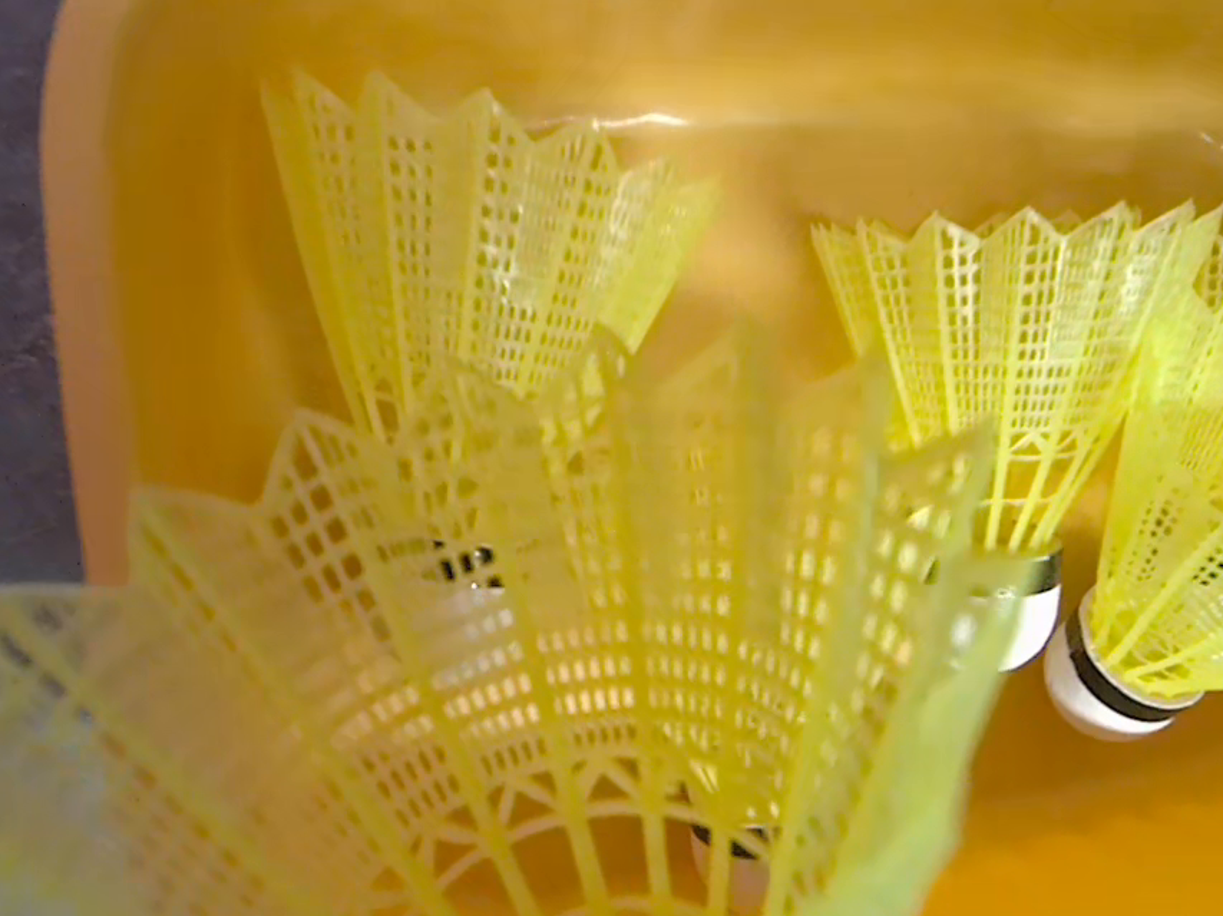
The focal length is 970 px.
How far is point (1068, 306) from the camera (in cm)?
14.5
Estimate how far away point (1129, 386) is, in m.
0.158
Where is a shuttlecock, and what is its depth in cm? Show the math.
Pixel: (1007, 318)
Opposite edges: (1015, 214), (1048, 636)
Size in the image = sqrt((1048 - 1015)^2 + (636 - 214)^2) = 423 px
Real size: about 7.0 cm
Distance from the camera = focal length * real size / size in the image = 970 * 7.0 / 423 = 16.1 cm
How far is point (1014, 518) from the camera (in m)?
0.170
